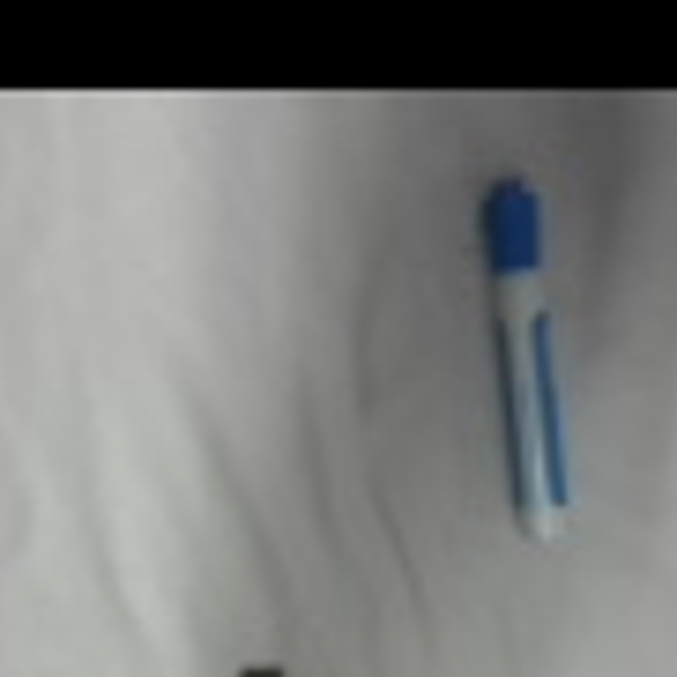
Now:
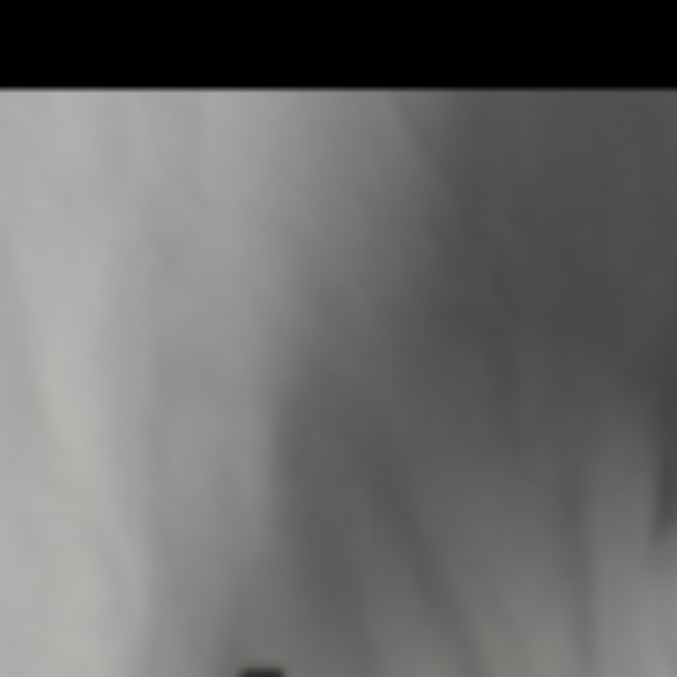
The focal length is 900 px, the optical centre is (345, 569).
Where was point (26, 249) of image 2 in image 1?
out of view
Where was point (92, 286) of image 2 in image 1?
out of view
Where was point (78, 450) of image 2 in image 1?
out of view
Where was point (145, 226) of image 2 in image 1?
[23, 211]
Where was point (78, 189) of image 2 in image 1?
out of view
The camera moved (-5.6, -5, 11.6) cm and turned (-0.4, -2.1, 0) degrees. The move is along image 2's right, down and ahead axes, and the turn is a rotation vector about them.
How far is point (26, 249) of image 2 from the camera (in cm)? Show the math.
Same point in image 1: out of view, so can't triangulate
Depth ≈ 20.9 cm
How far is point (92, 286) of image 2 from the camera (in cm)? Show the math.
Same point in image 1: out of view, so can't triangulate
Depth ≈ 21.0 cm
